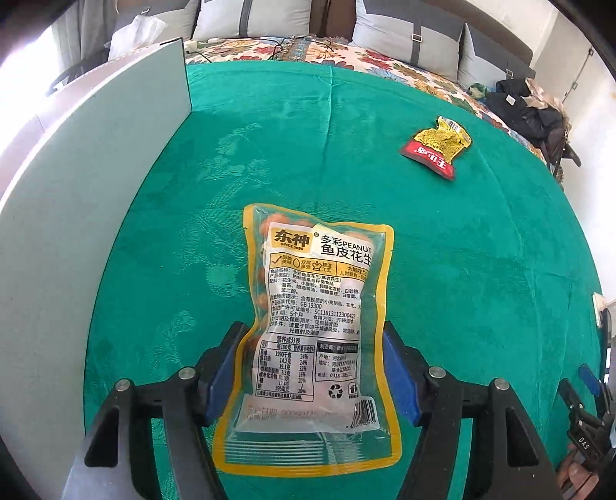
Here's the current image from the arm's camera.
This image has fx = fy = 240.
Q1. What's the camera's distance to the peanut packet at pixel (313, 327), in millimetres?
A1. 104 mm

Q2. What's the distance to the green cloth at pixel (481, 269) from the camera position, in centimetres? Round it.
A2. 17 cm

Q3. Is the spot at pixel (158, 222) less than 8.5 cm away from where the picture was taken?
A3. no

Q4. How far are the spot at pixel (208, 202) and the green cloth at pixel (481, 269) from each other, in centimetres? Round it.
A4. 23 cm

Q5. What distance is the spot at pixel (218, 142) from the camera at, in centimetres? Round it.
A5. 19 cm

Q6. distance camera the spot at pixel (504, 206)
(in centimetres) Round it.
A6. 21 cm

